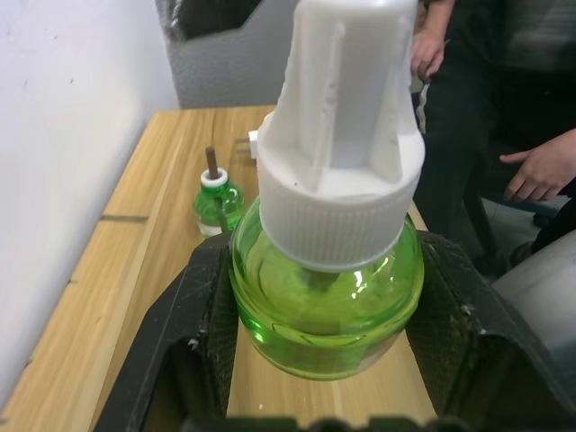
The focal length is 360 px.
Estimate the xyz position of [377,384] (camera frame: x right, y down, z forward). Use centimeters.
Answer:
(5.4, 10.2, 20.7)

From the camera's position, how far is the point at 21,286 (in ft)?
0.883

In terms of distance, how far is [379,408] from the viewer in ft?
0.649

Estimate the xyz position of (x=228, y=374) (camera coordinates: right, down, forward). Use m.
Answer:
(-0.012, 0.033, 0.072)

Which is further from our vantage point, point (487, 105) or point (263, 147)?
point (487, 105)

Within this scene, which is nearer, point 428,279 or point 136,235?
point 428,279

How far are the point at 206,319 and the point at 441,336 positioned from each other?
0.045 metres

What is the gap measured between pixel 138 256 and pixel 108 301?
0.046m

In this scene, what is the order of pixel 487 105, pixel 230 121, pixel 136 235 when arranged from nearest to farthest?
pixel 136 235
pixel 230 121
pixel 487 105

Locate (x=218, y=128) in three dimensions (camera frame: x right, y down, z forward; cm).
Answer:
(-8.5, -10.5, 45.3)

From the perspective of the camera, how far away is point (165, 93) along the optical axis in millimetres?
645

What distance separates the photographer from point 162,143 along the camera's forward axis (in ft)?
1.432

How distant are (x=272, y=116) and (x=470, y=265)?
0.049 meters

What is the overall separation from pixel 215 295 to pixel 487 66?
3.105 ft

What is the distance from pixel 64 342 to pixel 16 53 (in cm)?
23.1

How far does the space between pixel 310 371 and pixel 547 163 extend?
2.599 ft

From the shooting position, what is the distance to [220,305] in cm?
6.8

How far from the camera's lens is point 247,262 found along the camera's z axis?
0.231 ft

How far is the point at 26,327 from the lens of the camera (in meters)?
0.264

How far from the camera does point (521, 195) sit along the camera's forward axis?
0.724 meters

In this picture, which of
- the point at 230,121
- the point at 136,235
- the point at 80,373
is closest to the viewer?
the point at 80,373

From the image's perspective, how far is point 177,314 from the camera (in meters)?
0.063

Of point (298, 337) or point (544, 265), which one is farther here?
point (544, 265)
